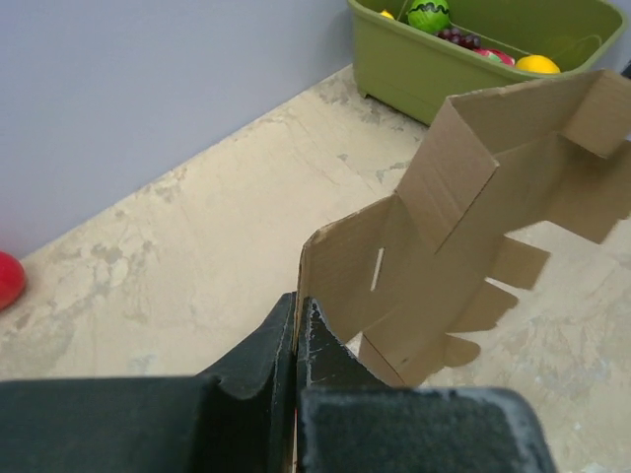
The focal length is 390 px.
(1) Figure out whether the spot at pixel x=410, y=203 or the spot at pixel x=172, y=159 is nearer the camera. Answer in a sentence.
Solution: That would be the spot at pixel x=410, y=203.
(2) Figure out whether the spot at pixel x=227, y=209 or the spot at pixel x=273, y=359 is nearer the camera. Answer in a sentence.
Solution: That would be the spot at pixel x=273, y=359.
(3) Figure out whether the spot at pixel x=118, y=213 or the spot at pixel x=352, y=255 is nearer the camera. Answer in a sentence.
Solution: That would be the spot at pixel x=352, y=255.
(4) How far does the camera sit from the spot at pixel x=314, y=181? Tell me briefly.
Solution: Looks like 59.7 centimeters.
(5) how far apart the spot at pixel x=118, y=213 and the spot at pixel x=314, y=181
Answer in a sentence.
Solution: My estimate is 29.4 centimeters.
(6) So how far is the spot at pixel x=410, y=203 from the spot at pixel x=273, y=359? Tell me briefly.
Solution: About 11.8 centimeters.
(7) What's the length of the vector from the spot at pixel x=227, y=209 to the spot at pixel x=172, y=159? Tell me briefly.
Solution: About 13.5 centimeters.
